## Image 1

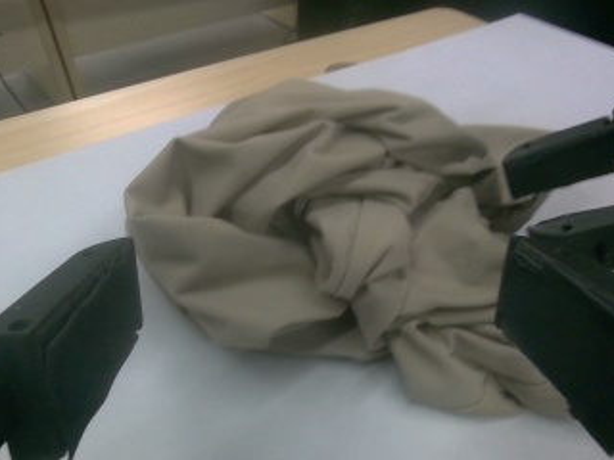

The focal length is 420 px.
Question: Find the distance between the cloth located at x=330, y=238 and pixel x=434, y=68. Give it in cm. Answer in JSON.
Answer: {"estimate_cm": 31.7}

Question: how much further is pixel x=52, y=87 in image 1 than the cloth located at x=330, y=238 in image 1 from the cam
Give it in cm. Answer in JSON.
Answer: {"estimate_cm": 110.3}

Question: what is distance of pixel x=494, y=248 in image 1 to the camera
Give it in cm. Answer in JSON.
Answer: {"estimate_cm": 17.9}

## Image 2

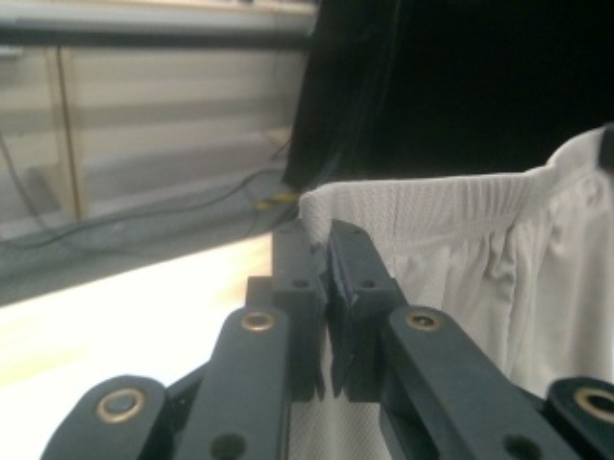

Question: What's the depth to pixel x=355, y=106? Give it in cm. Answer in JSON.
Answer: {"estimate_cm": 140.0}

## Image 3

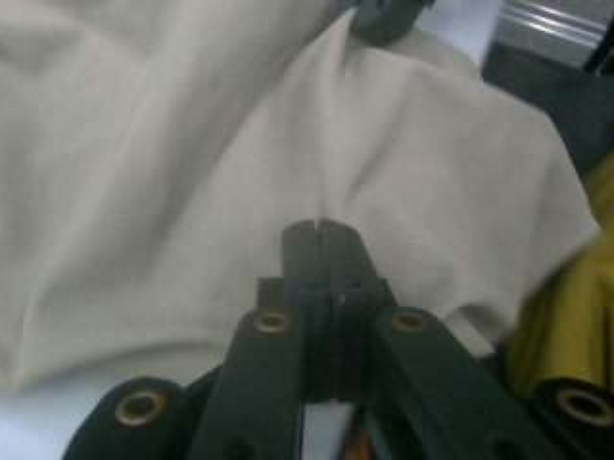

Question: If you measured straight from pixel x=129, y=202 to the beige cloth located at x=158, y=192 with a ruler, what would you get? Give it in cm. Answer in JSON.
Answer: {"estimate_cm": 0.8}

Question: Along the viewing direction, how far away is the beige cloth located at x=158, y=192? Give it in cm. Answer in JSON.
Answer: {"estimate_cm": 10.4}

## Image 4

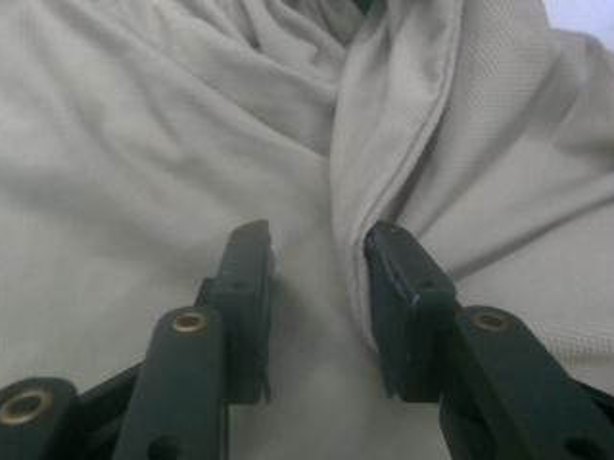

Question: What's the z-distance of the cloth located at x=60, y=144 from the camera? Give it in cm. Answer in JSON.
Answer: {"estimate_cm": 12.9}

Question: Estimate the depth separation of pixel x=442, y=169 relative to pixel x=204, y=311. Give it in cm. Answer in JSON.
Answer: {"estimate_cm": 3.5}

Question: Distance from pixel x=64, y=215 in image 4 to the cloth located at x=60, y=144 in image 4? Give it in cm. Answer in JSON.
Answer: {"estimate_cm": 2.7}

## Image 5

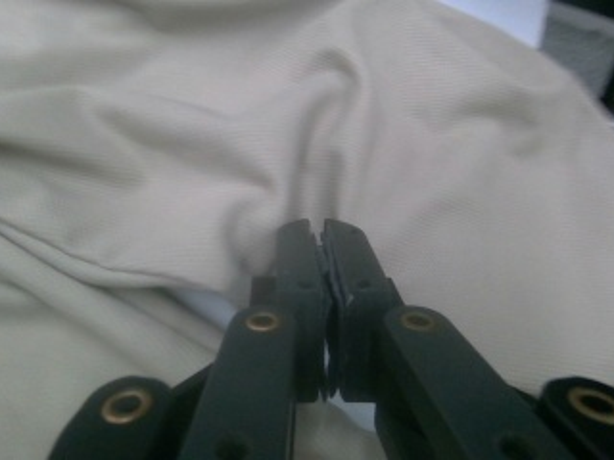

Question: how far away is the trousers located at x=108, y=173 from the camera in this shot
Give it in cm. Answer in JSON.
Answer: {"estimate_cm": 10.4}

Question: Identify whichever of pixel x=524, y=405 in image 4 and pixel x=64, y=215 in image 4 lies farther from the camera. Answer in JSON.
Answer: {"estimate": "pixel x=64, y=215 in image 4"}

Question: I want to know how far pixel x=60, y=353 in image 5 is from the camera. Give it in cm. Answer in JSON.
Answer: {"estimate_cm": 8.6}

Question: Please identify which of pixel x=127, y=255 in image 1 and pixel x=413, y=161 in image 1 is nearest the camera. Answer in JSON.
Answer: {"estimate": "pixel x=127, y=255 in image 1"}

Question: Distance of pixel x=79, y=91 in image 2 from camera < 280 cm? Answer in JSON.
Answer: {"estimate": true}

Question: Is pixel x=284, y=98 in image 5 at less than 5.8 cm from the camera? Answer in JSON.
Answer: {"estimate": false}

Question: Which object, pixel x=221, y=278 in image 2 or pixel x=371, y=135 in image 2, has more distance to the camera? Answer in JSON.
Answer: {"estimate": "pixel x=371, y=135 in image 2"}

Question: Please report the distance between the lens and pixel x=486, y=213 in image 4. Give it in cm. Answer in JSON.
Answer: {"estimate_cm": 10.6}

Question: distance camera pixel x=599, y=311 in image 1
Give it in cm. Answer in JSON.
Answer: {"estimate_cm": 7.1}

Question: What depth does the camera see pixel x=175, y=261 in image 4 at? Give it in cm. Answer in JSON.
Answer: {"estimate_cm": 11.7}

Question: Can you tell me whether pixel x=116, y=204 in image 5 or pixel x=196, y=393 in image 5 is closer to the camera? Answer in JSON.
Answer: {"estimate": "pixel x=196, y=393 in image 5"}

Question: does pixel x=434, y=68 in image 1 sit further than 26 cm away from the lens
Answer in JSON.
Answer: {"estimate": true}

